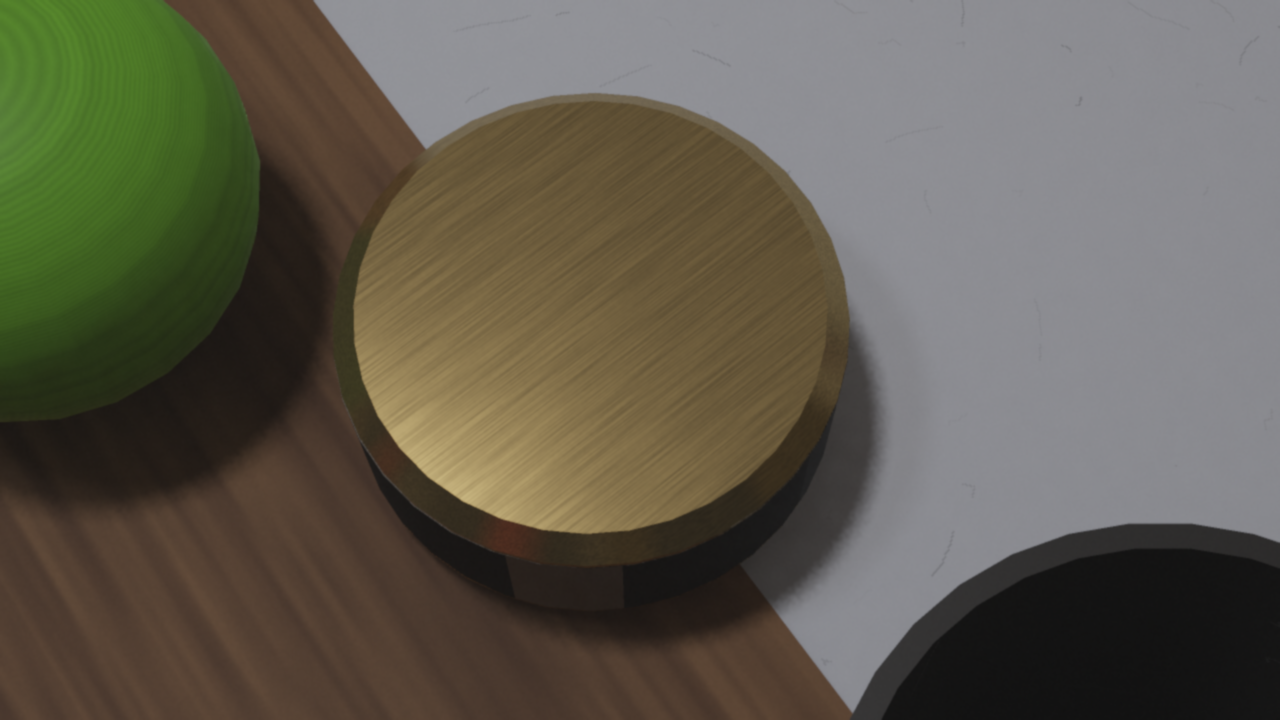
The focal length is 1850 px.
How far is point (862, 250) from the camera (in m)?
0.34
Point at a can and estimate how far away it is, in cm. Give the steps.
Location: (592, 349)
Edges: (523, 600), (648, 99)
Size in pixels = sqrt((648 - 523)^2 + (600 - 99)^2) = 516 px
Actual size: about 8.7 cm
Distance = focal length * actual size / size in pixels = 1850 * 8.7 / 516 = 31.2 cm
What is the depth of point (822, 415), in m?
0.30
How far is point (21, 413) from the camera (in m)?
0.30
